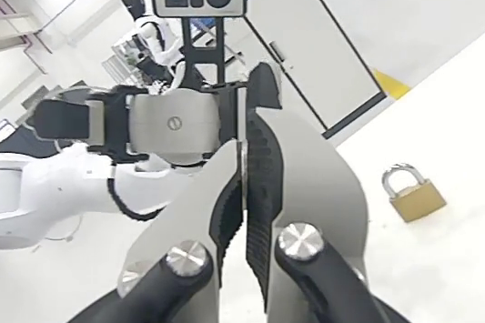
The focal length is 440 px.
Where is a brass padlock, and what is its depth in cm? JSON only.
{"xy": [413, 202], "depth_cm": 42.5}
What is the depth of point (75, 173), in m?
0.457
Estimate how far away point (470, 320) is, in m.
0.313
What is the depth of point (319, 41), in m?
1.976
